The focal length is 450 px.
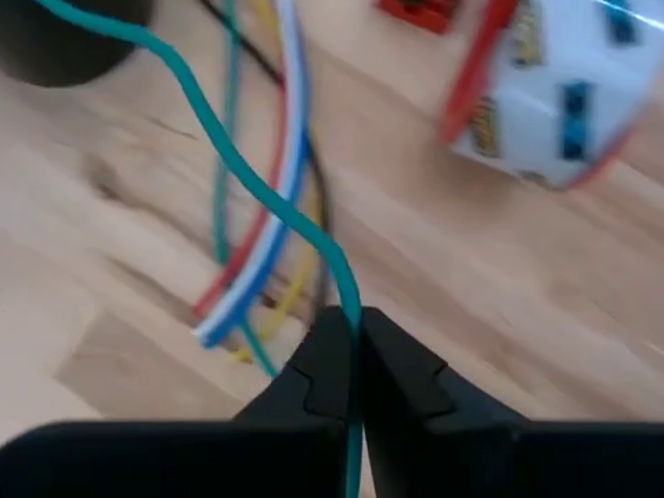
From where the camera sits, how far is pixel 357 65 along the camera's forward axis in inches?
9.78

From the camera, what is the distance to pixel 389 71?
249 mm

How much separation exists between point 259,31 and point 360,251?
0.135 meters

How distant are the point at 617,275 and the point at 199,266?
22.2cm

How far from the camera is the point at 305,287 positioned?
0.235 meters

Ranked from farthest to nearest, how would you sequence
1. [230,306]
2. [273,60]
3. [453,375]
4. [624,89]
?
[273,60]
[230,306]
[624,89]
[453,375]

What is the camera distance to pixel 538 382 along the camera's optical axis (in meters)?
0.236

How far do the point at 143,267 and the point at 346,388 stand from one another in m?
0.198

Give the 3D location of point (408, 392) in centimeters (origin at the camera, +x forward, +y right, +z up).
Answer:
(6.7, 1.1, -2.1)

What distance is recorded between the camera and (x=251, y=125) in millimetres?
243

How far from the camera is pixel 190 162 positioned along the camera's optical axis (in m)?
0.240

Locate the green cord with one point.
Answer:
[347,311]

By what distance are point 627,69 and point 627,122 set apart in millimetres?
19

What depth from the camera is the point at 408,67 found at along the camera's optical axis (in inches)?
9.82

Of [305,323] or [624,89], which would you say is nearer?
[624,89]

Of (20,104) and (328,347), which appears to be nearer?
(328,347)

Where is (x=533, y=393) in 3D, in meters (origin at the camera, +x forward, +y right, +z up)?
(0.235, 0.104, -0.075)

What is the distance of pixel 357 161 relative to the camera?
0.800 ft
